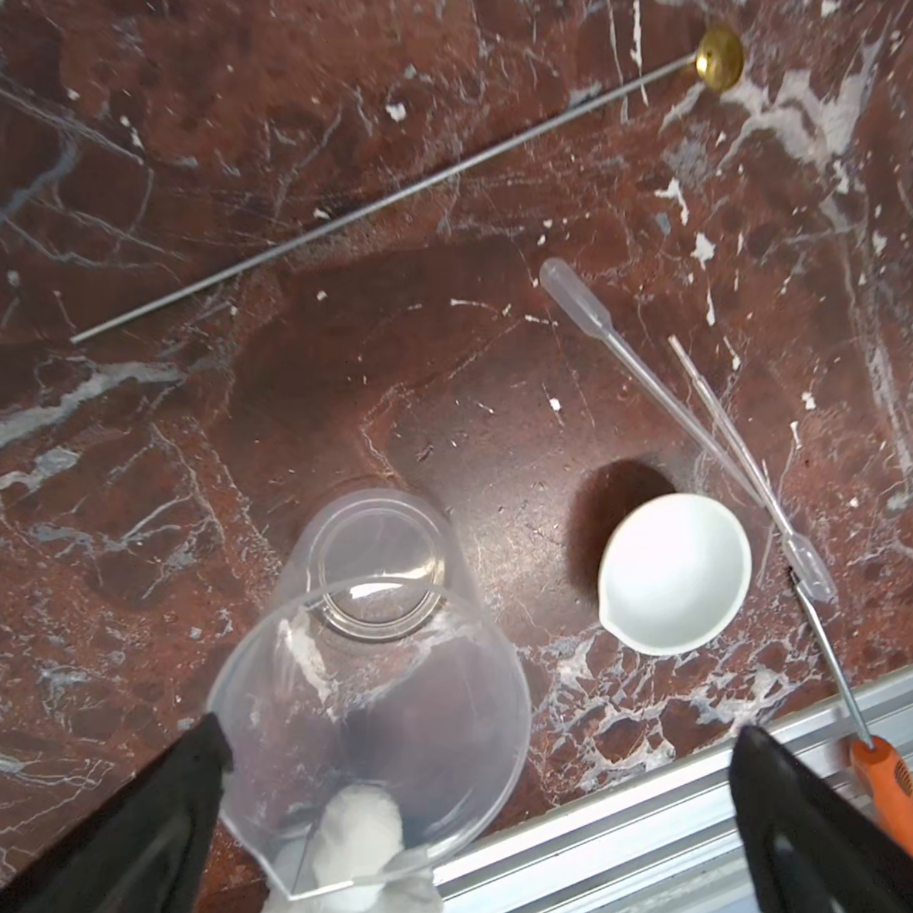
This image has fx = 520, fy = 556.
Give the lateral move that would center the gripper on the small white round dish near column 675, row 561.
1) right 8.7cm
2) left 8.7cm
1
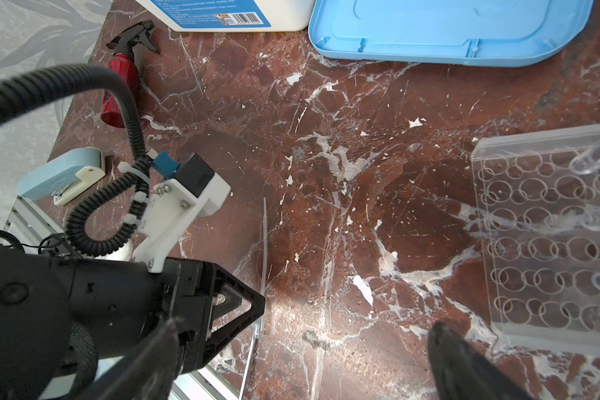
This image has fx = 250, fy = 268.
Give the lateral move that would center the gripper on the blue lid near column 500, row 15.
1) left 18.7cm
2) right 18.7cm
2
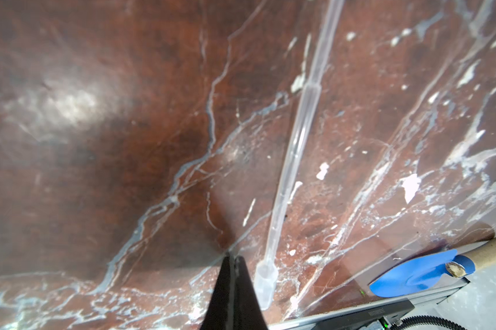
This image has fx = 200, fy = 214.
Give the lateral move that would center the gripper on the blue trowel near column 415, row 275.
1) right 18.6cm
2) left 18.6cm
1
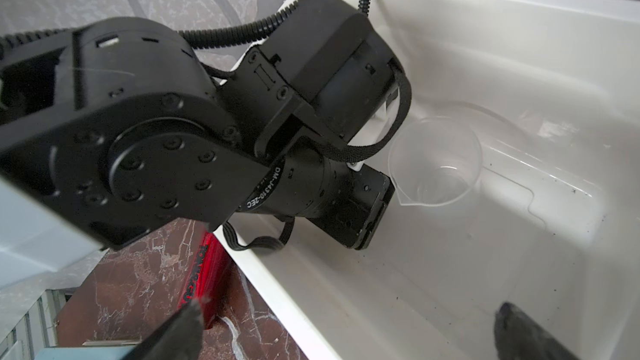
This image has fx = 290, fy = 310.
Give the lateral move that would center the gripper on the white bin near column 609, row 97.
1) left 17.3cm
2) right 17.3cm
2
